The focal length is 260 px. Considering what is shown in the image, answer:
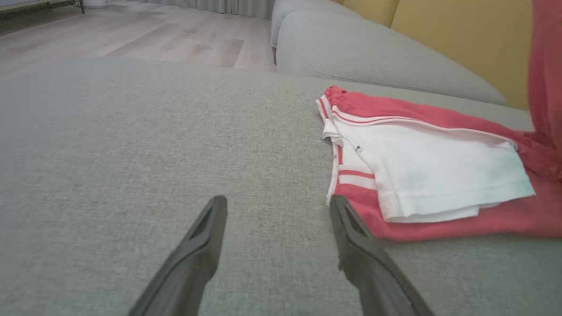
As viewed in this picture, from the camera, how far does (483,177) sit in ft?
0.666

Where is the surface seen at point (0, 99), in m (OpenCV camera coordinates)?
(-0.279, -0.059, 0.247)

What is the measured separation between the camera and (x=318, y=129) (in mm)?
260

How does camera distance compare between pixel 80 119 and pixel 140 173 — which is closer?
pixel 140 173

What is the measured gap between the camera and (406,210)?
172 millimetres

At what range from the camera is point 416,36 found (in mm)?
1244

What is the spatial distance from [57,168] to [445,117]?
1.099 feet

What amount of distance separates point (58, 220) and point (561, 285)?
318 mm

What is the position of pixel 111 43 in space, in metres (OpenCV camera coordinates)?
(-1.075, -0.729, 1.666)

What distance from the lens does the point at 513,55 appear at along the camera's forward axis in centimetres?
73.7

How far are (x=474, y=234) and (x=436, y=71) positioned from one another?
0.628 m

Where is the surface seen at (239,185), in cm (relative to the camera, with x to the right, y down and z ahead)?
(-3.0, 2.0, 18.7)

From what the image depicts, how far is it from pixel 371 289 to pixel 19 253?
0.587 feet

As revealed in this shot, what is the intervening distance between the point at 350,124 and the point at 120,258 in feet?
0.689

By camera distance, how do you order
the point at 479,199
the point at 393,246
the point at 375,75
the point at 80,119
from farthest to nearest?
the point at 375,75 > the point at 80,119 > the point at 479,199 > the point at 393,246

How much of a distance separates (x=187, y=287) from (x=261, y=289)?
0.247 ft

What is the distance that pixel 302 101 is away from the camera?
313 millimetres

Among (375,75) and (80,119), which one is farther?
(375,75)

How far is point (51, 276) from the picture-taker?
12.3 cm

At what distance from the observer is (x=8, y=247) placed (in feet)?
0.429

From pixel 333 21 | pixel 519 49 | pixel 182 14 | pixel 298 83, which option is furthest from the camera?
pixel 182 14

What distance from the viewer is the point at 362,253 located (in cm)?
8.4

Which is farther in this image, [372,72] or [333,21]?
[333,21]
